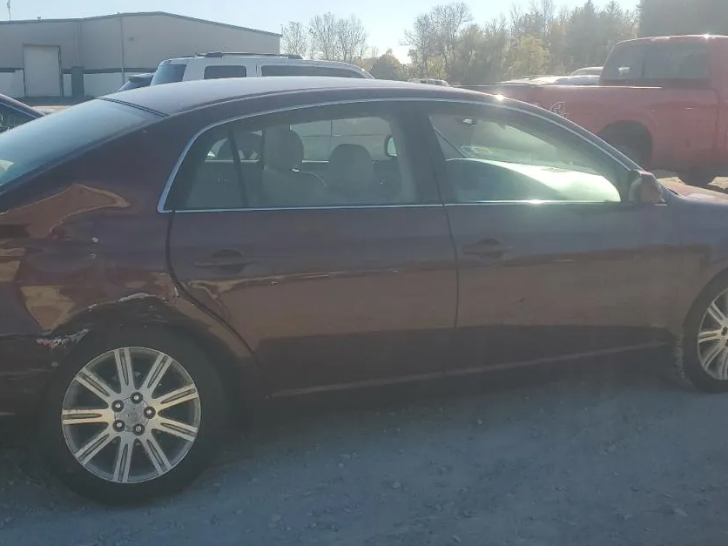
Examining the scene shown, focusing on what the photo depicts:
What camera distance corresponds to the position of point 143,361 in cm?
357

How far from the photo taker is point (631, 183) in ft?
15.5

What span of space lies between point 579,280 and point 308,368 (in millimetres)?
1471

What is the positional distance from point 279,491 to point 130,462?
0.66 meters

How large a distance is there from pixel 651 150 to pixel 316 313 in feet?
26.7

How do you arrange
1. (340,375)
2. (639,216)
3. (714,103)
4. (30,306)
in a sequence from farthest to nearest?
1. (714,103)
2. (639,216)
3. (340,375)
4. (30,306)

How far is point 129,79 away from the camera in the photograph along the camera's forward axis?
1492 cm

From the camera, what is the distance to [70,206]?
344 centimetres

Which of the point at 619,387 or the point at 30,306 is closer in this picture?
the point at 30,306

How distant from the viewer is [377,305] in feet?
13.2

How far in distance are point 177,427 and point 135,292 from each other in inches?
23.5

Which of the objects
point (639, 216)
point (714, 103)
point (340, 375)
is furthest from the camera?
point (714, 103)

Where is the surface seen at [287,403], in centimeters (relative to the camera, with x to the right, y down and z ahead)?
(-33, 57, 396)

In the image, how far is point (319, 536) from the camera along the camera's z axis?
3.49 metres

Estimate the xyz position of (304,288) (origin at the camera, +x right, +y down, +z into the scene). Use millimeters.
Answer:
(-253, 67, 3843)

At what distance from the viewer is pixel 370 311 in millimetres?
4014

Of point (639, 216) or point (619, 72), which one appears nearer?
point (639, 216)

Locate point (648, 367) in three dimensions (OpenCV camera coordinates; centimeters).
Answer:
(153, 51, 502)

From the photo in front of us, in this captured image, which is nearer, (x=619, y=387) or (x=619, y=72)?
(x=619, y=387)

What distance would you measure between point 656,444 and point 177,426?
2327 mm

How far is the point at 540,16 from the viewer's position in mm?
79196

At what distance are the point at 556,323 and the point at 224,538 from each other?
6.53 ft

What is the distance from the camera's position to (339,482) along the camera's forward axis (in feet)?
12.9
